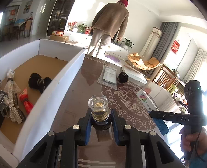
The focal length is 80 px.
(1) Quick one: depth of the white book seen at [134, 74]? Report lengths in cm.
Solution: approx. 60.9 cm
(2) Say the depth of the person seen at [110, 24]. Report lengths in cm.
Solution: approx. 106.5 cm
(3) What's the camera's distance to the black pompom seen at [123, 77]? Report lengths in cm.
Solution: approx. 44.7 cm
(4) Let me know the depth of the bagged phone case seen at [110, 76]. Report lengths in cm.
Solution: approx. 44.6 cm
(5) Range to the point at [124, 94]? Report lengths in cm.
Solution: approx. 39.2 cm
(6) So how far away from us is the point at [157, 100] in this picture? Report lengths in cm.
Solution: approx. 50.2 cm
